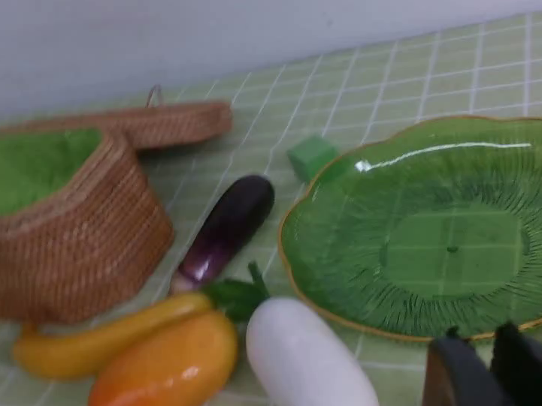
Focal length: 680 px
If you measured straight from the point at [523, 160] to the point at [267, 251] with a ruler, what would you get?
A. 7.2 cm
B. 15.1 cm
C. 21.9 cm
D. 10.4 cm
C. 21.9 cm
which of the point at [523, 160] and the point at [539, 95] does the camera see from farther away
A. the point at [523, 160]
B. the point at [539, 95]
B. the point at [539, 95]
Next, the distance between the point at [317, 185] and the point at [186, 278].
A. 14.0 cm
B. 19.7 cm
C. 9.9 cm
A. 14.0 cm
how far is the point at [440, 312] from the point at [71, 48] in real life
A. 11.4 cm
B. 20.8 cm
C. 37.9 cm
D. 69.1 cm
D. 69.1 cm
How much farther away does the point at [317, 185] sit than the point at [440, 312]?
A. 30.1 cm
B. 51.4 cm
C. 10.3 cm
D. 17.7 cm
C. 10.3 cm
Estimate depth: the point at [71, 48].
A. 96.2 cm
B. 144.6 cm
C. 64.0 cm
A. 96.2 cm
